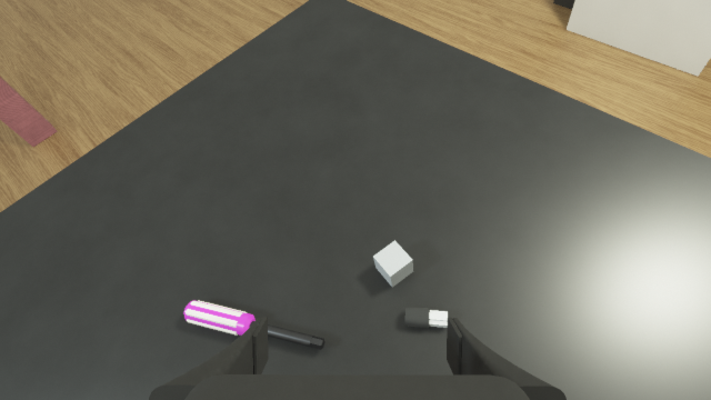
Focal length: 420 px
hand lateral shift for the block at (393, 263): right 3.2 centimeters
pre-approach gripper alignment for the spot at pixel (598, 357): right 18.5 centimeters; down 8.2 centimeters
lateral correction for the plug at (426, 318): right
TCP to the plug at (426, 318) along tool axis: 17.5 centimeters
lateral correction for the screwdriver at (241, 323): left
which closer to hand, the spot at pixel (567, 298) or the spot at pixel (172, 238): the spot at pixel (567, 298)
